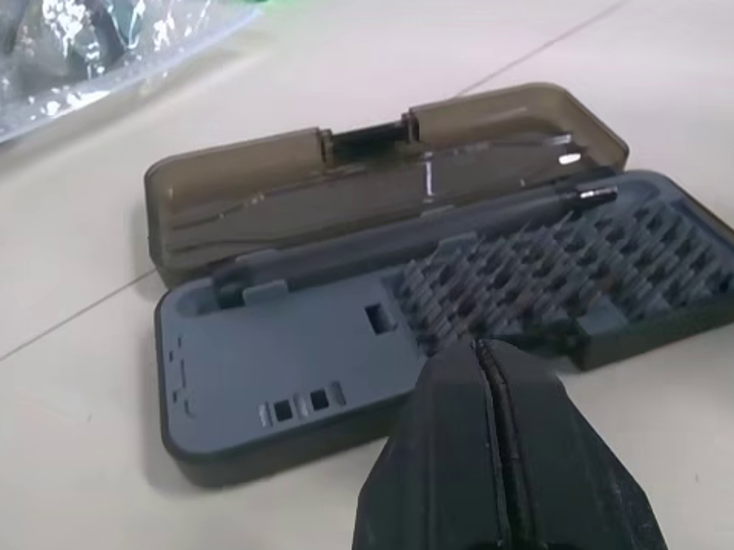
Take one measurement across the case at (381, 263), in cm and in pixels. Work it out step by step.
Actual span ~ 20.4 cm
Opposite edges: (157, 336), (657, 174)
Span in pixels = sqrt((657 - 157)**2 + (336 - 174)**2) = 526 px
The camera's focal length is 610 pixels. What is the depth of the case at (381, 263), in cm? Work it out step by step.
Depth = focal length * actual span / span in pixels = 610 * 20.4 / 526 = 23.7 cm
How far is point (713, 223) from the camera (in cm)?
22.3
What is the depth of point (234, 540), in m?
0.16
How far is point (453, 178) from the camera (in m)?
0.28
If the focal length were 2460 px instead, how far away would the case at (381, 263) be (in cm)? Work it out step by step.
Depth = focal length * actual span / span in pixels = 2460 * 20.4 / 526 = 95.4 cm
